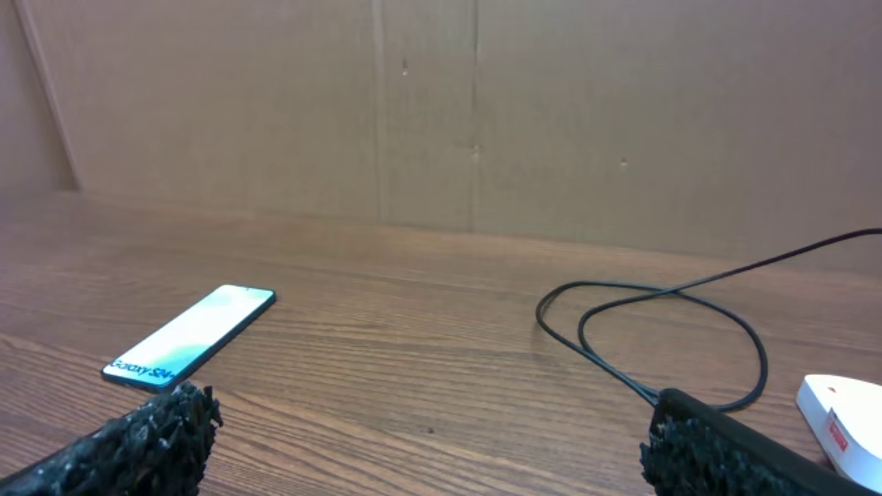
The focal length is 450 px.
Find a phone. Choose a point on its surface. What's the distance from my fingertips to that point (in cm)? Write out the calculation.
Where the fingertips would meet: pixel (436, 410), depth ≈ 9.5 cm
Phone: pixel (167, 357), depth ≈ 39.9 cm
Ahead = object depth − fingertip depth = 39.9 − 9.5 = 30.4 cm
Right of the fingertips ≈ -24.2 cm
Down from the fingertips ≈ 6.6 cm
Distance = √(ahead² + right² + down²) = √(30.4² + (-24.2)² + 6.6²) = 39.4 cm
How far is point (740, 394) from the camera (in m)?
0.351
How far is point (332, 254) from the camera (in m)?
0.606
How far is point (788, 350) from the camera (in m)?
0.398
